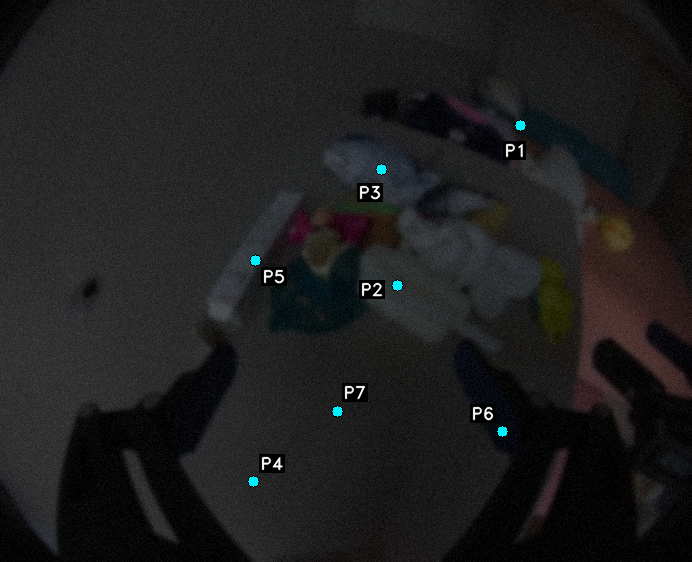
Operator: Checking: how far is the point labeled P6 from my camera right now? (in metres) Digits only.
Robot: 0.061
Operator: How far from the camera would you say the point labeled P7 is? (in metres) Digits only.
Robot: 0.156
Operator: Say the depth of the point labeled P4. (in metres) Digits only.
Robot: 0.121
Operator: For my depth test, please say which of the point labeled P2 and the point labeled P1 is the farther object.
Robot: point labeled P1
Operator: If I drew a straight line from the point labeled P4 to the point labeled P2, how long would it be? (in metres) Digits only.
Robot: 0.158
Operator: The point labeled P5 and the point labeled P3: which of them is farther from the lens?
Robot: point labeled P3
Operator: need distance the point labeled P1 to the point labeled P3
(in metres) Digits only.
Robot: 1.809
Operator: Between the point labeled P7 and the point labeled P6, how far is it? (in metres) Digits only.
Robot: 0.115
